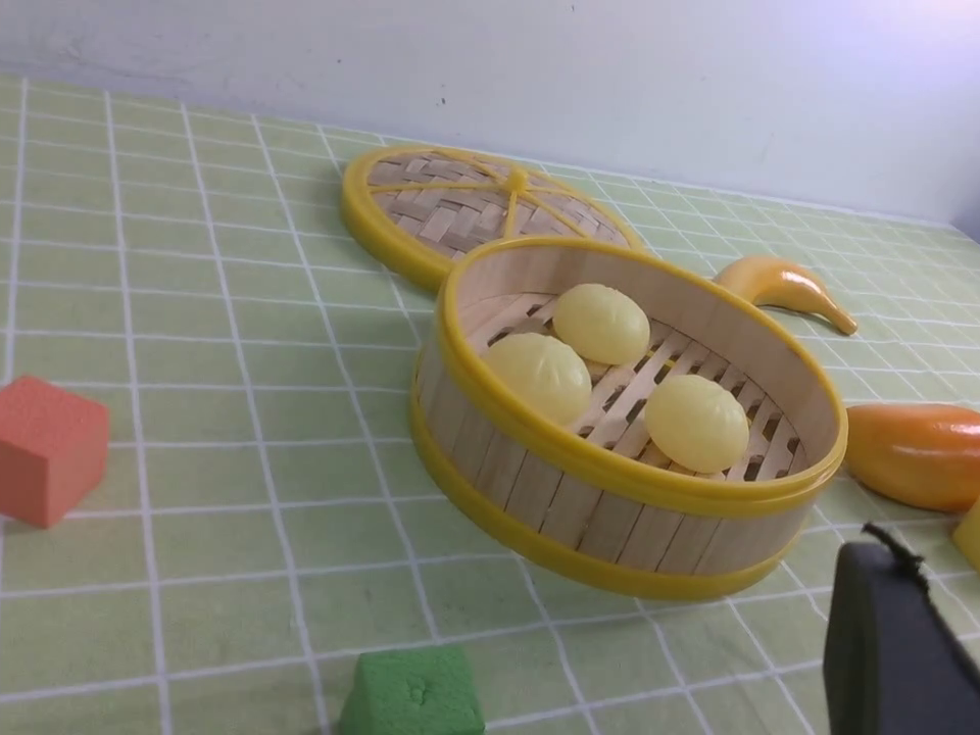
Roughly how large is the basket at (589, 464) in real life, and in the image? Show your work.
Real size ≈ 18.9 cm
Edges: (433, 338), (811, 506)
Apparent size = √((811 − 433)² + (506 − 338)²) = 414 px
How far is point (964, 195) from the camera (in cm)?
110.7
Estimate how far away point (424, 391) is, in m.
0.43
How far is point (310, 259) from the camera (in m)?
0.54
